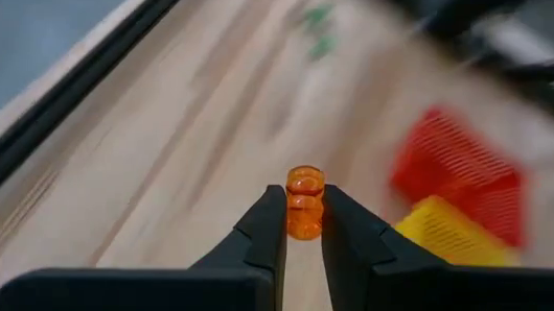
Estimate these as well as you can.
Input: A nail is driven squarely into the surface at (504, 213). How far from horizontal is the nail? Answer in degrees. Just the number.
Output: 9
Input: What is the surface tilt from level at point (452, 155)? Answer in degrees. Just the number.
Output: 48
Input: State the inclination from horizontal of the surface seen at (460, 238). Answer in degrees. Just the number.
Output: 39
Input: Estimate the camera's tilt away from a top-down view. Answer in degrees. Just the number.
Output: 32
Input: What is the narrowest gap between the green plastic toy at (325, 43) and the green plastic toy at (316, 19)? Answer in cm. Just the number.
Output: 1.1
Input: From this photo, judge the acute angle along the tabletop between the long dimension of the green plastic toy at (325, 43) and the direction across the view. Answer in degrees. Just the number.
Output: 54
